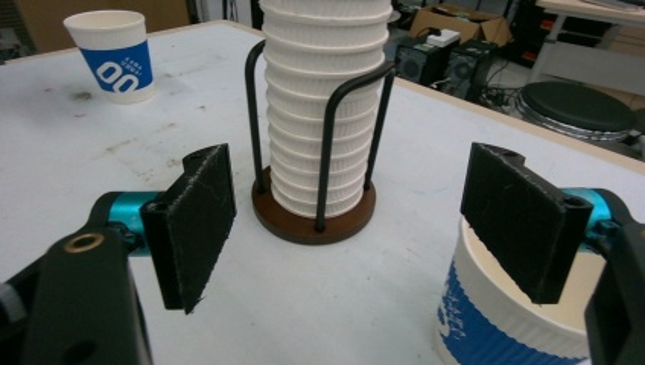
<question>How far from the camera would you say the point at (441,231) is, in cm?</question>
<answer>In camera coordinates, the point at (441,231) has a depth of 27.2 centimeters.</answer>
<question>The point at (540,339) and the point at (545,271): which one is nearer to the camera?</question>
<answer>Weighing the point at (540,339) against the point at (545,271) for camera distance, the nearer is the point at (545,271).</answer>
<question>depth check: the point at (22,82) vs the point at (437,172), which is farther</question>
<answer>Checking the point at (22,82) against the point at (437,172), the farther from the camera turns out to be the point at (22,82).</answer>
